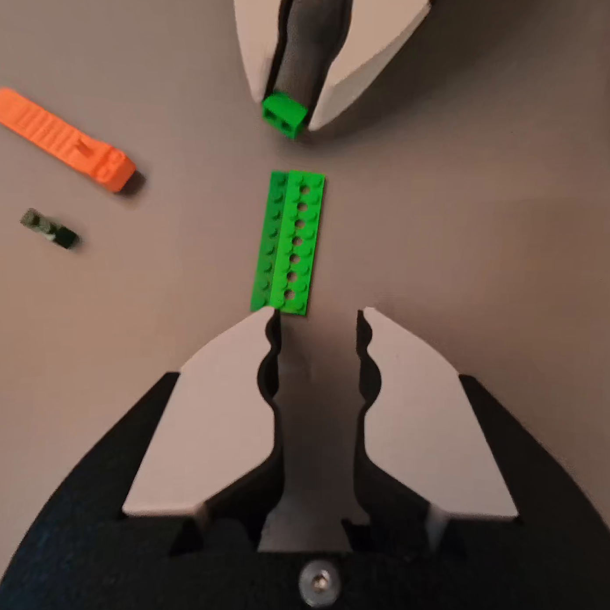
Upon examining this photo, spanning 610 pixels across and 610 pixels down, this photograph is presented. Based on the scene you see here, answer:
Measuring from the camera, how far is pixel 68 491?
0.208 ft

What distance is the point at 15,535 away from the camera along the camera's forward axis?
136 mm

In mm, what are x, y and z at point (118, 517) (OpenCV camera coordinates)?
(-32, 37, 59)

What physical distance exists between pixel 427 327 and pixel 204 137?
0.133 meters

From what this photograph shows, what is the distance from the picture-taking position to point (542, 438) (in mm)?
143

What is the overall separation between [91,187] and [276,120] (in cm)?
8.8

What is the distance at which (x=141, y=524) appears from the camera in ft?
0.190

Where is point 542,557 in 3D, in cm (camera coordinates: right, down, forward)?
(3.8, 4.0, 5.1)

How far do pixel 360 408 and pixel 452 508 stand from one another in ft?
0.288

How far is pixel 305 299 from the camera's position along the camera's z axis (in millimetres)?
153

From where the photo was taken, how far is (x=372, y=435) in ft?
0.242

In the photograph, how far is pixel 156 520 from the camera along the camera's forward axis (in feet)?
0.192

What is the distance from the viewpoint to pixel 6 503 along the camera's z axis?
0.456 ft

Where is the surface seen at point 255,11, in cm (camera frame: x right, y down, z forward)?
(-1.7, -10.0, 13.3)

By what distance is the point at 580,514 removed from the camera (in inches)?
2.26
